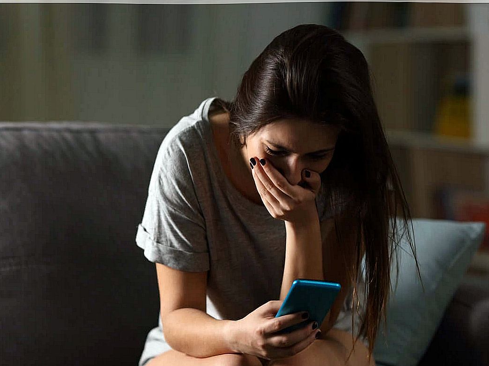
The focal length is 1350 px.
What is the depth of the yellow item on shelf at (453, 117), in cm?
535.5
